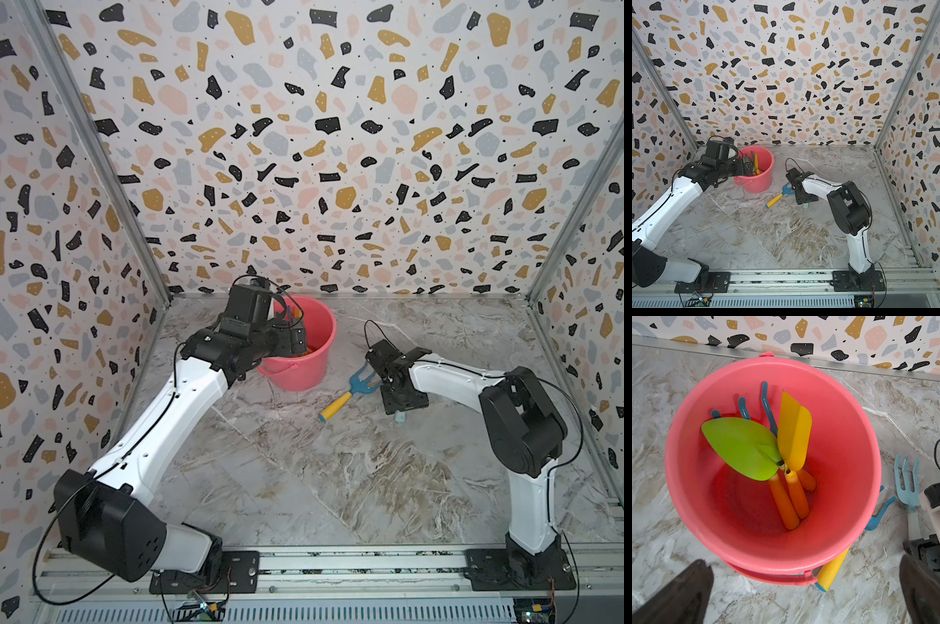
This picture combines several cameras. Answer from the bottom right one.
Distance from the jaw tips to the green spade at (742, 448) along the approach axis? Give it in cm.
The green spade at (742, 448): 14.3 cm.
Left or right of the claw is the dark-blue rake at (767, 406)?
From what I can see, left.
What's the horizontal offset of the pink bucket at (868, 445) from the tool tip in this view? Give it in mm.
It's 71 mm right.
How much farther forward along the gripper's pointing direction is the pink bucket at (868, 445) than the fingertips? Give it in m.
Looks like 0.142 m.
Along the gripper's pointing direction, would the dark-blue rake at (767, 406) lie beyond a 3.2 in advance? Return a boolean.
True
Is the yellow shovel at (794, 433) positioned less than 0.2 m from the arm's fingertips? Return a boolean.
True
